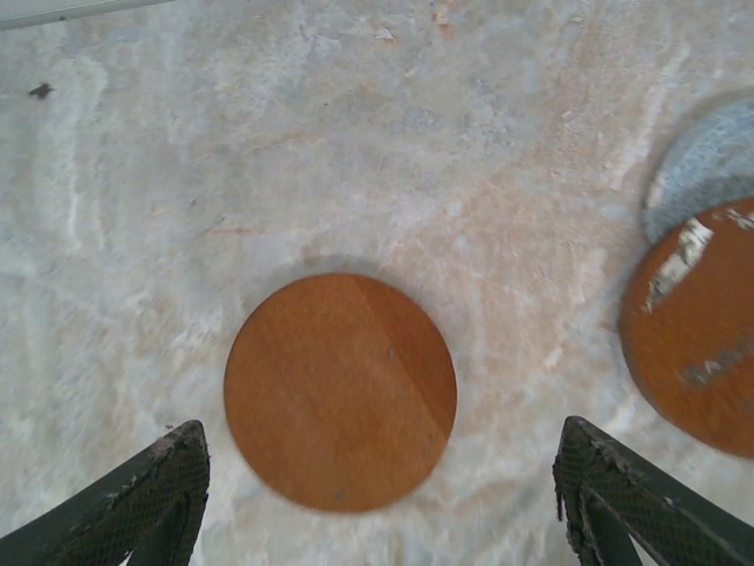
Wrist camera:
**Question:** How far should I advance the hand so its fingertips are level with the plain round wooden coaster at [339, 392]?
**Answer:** About 9.6 centimetres.

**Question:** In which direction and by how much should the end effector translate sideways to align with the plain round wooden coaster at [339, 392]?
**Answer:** Left 1.8 centimetres.

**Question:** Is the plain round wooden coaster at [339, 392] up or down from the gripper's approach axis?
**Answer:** Down.

